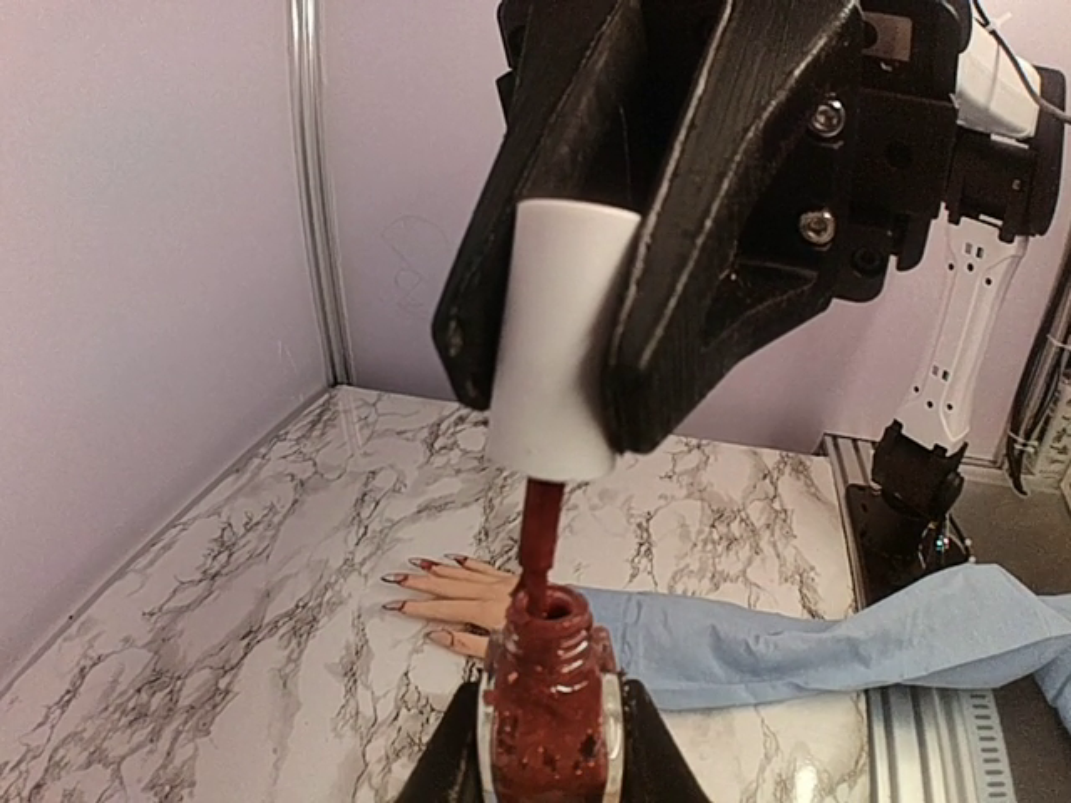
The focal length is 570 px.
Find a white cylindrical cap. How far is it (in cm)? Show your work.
Position in the image: (553, 343)
Opposite edges: (548, 480), (573, 202)
Span in pixels = sqrt((573 - 548)^2 + (480 - 202)^2) = 279 px
Physical span: about 3.1 cm
Distance = focal length * physical span / span in pixels = 570 * 3.1 / 279 = 6.3 cm
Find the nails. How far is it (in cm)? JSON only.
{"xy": [397, 579], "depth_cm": 48.1}
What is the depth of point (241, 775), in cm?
30.6
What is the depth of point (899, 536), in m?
0.47
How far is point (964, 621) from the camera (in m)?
0.34
